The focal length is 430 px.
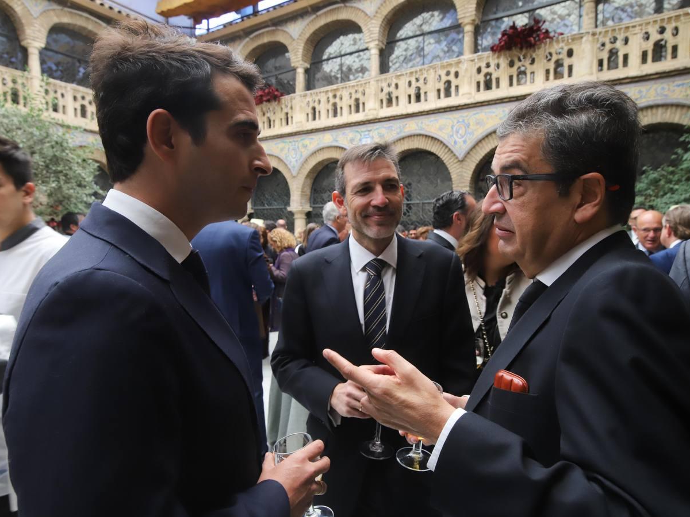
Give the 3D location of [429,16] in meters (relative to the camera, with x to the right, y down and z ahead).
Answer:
(2.09, -6.01, 10.68)

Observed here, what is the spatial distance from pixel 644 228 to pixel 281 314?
4.41 metres

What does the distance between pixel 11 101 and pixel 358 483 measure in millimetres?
12384

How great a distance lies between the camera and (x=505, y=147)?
1211mm

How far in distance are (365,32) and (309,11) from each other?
1.99 metres

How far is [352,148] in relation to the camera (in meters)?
2.22

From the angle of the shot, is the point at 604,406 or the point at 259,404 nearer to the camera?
the point at 604,406

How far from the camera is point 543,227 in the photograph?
1141 millimetres

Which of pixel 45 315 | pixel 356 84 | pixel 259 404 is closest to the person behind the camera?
pixel 45 315

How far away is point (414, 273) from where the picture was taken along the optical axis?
201 centimetres

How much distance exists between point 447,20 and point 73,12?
1027 centimetres

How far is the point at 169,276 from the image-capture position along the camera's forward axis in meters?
0.89

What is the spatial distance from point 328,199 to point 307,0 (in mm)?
5391

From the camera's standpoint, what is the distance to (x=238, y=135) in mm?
1018

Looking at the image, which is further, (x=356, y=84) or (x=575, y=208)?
(x=356, y=84)

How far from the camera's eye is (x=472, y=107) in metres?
9.09

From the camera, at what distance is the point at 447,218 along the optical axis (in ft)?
12.2

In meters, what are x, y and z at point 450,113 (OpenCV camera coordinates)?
(2.33, -3.20, 9.47)

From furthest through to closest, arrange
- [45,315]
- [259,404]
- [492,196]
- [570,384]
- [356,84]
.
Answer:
1. [356,84]
2. [259,404]
3. [492,196]
4. [570,384]
5. [45,315]

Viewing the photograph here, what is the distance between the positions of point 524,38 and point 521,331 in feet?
30.0

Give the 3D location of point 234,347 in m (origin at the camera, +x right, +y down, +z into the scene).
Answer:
(-0.25, 0.20, 0.98)

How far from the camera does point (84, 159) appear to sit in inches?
386

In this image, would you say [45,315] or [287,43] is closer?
[45,315]
